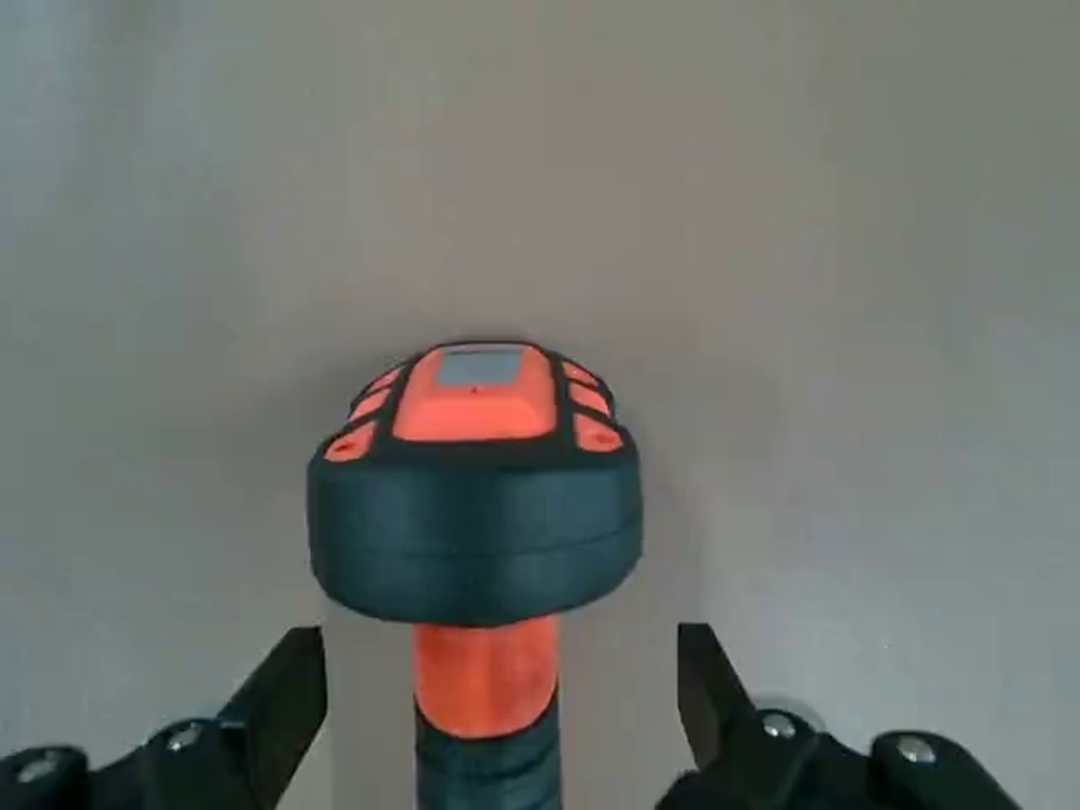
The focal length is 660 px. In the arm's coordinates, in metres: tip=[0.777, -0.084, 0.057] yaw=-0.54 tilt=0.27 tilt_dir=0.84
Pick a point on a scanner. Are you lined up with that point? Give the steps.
Scanner: at (475, 490)
Spot straight below the gripper: (506, 636)
Gap right in the image ≈ -0.005 m
Gap up in the image ≈ 0.034 m
Image right, in the arm's axes = (cos(yaw), sin(yaw)) = (cos(-0.54), sin(-0.54)) = (0.858, -0.514)
Image up, in the arm's axes = (-sin(yaw), cos(yaw)) = (0.514, 0.858)
Move = gap right · image right + gap up · image up = -0.005 · (0.858, -0.514) + 0.034 · (0.514, 0.858) = (0.013, 0.032) m
New position = tip + move = (0.777, -0.084) + (0.013, 0.032) = (0.790, -0.052) m
Length of the move = √(0.013² + 0.032²) = 0.035 m
Lined up (within 0.02 m)? 0.035 ≥ 0.02, so no
